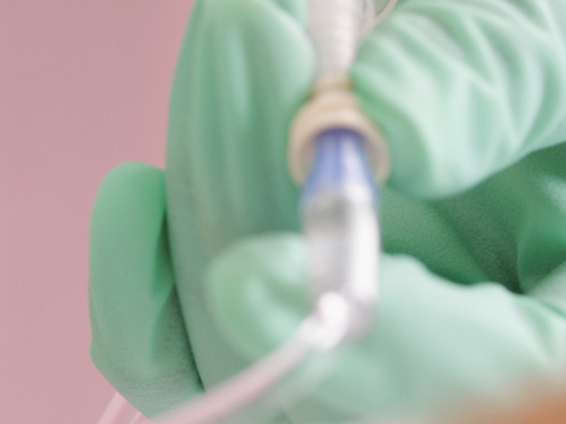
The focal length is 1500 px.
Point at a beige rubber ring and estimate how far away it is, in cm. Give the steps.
Position in the image: (333, 117)
Endpoints: (291, 126), (384, 139)
Size in pixels = sqrt((384 - 291)^2 + (139 - 126)^2) = 94 px
True size ≈ 1.3 cm
Depth = focal length * true size / size in pixels = 1500 * 1.3 / 94 = 20.7 cm
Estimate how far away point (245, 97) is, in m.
0.216
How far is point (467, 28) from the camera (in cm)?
22.0
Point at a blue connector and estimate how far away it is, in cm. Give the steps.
Position in the image: (342, 229)
Endpoints: (336, 131), (349, 335)
Size in pixels = sqrt((349 - 336)^2 + (335 - 131)^2) = 204 px
True size ≈ 2.7 cm
Depth = focal length * true size / size in pixels = 1500 * 2.7 / 204 = 19.9 cm
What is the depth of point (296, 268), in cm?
20.2
